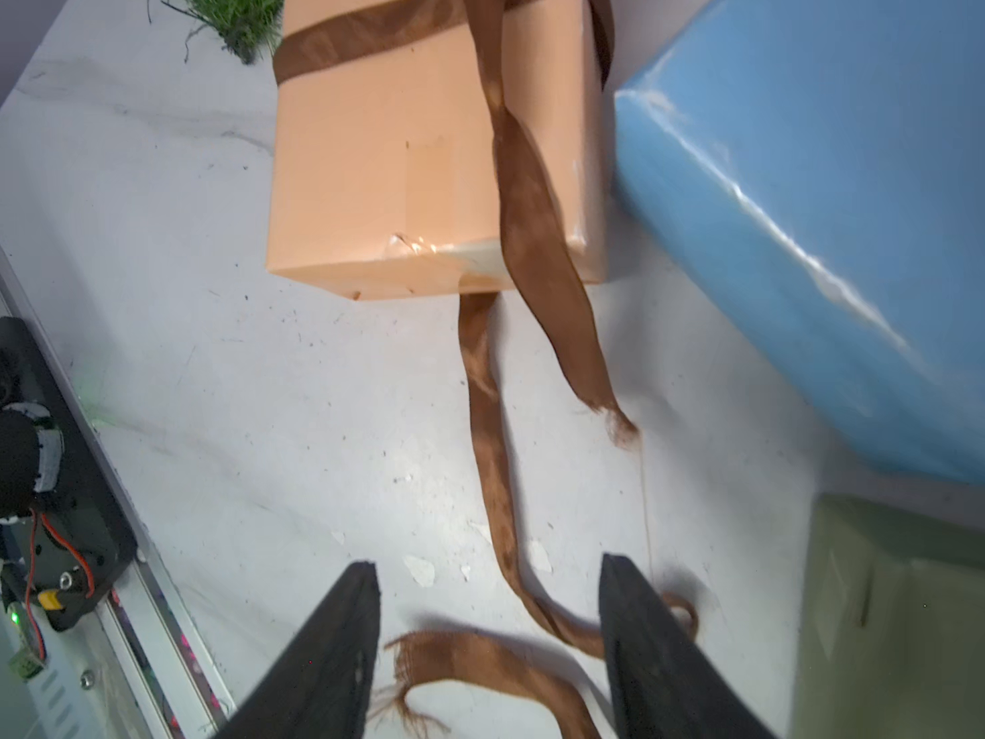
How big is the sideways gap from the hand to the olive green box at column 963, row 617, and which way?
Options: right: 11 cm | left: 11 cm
right: 11 cm
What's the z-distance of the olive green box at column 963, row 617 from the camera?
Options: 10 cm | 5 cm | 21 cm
10 cm
